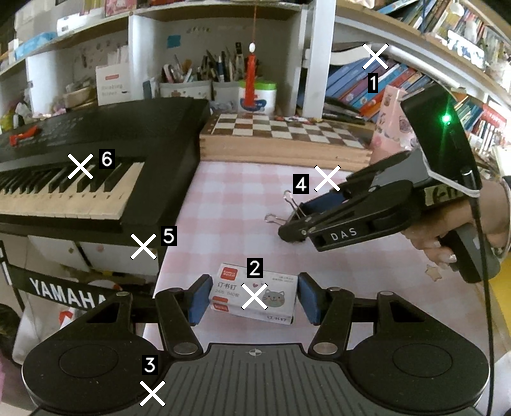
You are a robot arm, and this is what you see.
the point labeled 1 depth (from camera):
17.3 inches
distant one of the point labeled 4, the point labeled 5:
the point labeled 4
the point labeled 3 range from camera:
1.6 inches
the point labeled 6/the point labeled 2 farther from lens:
the point labeled 6
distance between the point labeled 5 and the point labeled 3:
9.3 inches
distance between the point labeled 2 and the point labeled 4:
10.7 inches
